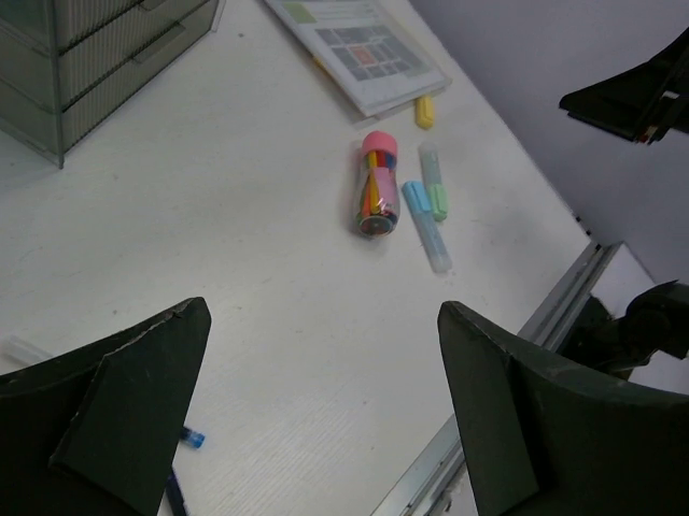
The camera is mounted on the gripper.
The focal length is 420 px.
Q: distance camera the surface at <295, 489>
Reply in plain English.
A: From where the picture was taken, the surface at <295, 489> is about 31.9 centimeters away.
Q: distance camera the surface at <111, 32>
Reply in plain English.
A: From where the picture was taken, the surface at <111, 32> is about 28.2 centimeters away.
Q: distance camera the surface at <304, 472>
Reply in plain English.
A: From where the picture was taken, the surface at <304, 472> is about 32.8 centimeters away.
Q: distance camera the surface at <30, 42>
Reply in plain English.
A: From where the picture was taken, the surface at <30, 42> is about 24.0 centimeters away.
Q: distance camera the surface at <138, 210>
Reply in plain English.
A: From where the picture was taken, the surface at <138, 210> is about 35.0 centimeters away.
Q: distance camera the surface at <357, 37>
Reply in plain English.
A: From where the picture was taken, the surface at <357, 37> is about 59.3 centimeters away.
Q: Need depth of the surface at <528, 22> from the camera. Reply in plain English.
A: The surface at <528, 22> sits 68.6 centimeters from the camera.
